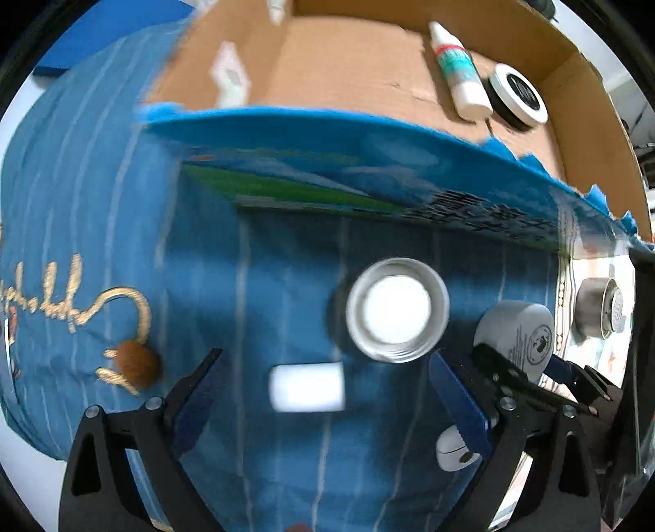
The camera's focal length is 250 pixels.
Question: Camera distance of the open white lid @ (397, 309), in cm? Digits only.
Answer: 15.5

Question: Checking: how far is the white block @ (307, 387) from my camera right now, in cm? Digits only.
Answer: 15.0

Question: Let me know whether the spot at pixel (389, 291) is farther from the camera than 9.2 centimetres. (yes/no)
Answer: Yes

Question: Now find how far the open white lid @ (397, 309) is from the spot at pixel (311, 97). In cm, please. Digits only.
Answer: 17.7

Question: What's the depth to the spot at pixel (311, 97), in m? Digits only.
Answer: 0.167

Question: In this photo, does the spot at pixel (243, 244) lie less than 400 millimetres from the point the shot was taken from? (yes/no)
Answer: Yes

